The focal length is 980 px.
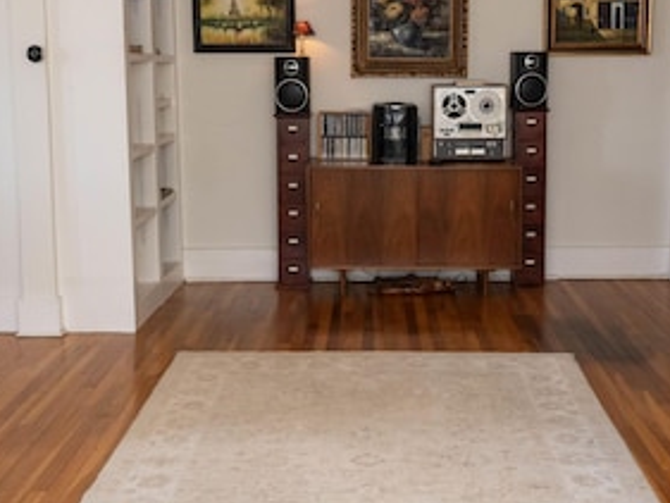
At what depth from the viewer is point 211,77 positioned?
19.0 ft

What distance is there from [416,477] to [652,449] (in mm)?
854

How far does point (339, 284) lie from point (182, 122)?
1.35 m

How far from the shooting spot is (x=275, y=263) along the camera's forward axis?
5.96 meters

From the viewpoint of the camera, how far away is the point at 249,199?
19.4ft

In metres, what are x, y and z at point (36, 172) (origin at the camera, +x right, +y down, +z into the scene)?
(-1.41, -0.38, 4.76)

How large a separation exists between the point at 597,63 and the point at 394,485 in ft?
11.6

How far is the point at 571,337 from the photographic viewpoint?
464cm

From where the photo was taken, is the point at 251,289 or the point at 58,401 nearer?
the point at 58,401

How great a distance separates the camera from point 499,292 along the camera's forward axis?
18.3ft

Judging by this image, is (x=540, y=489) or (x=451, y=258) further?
(x=451, y=258)

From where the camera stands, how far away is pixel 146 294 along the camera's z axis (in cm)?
514

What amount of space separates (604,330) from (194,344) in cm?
198

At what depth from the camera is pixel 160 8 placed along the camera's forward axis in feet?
18.2

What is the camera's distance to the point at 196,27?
5.71m

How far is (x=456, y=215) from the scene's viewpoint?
543 centimetres

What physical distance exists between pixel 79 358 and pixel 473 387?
1760mm

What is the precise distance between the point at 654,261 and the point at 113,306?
10.5ft

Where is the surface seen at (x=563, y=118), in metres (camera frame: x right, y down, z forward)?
(1.37, -0.80, 5.75)

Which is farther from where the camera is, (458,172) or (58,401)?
(458,172)

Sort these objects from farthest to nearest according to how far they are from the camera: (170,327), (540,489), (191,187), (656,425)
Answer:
(191,187), (170,327), (656,425), (540,489)

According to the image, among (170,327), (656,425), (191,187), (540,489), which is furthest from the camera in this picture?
(191,187)

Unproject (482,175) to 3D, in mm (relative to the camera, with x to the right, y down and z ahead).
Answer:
(826, -426, 5392)
